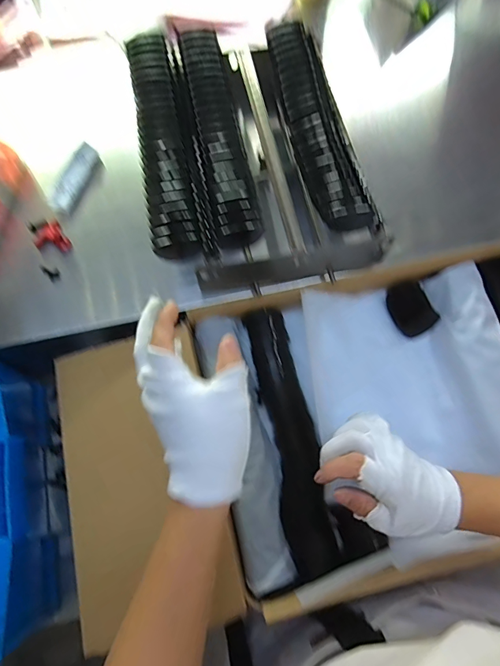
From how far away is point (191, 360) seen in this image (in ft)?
1.458

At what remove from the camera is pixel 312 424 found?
17.81 inches

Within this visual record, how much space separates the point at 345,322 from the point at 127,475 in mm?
308

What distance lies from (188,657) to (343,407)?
11.13 inches

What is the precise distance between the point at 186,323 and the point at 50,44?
51.8 centimetres

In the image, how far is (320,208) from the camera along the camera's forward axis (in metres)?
0.413

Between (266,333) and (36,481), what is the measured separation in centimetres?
35.0

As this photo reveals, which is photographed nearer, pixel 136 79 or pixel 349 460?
pixel 349 460

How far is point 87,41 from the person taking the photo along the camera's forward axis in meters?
0.614

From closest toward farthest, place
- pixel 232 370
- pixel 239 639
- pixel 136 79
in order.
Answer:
pixel 232 370
pixel 136 79
pixel 239 639

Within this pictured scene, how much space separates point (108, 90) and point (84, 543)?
1.964 feet

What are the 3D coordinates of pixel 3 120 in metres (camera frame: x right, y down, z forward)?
(-0.348, -0.300, 0.566)

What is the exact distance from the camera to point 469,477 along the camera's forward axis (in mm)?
369

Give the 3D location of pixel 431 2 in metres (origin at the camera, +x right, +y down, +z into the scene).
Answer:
(0.283, -0.516, 0.626)

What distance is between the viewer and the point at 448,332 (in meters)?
0.477

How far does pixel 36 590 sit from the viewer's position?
1.420 feet

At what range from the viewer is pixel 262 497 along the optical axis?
40.7cm

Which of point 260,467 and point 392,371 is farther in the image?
point 392,371

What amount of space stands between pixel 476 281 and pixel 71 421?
19.70 inches

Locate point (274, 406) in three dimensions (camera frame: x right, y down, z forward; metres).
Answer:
(0.028, 0.083, 0.454)

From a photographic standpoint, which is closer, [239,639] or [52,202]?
[52,202]

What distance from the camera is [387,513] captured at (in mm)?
347

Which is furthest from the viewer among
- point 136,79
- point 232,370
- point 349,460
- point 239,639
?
point 239,639
